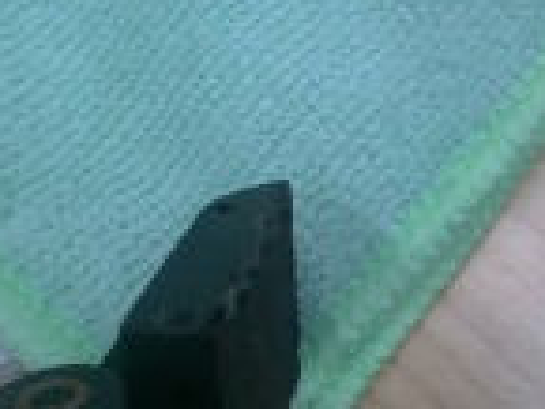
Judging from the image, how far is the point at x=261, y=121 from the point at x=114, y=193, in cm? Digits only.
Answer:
2.0
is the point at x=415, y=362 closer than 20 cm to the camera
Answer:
yep
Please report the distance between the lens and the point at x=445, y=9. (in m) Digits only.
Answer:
0.106
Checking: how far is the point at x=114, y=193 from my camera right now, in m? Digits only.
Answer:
0.106
